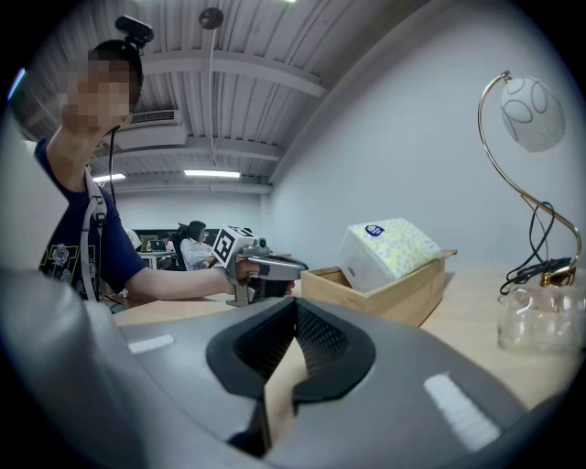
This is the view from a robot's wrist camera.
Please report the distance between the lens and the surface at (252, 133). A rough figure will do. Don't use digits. Two hundred sixty-six centimetres
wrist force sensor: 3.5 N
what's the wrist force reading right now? 3.5 N
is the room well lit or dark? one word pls Lit
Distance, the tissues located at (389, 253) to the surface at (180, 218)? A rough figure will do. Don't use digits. Five hundred fifteen centimetres
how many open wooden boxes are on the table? There is one open wooden box.
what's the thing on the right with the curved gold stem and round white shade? It's a table lamp.
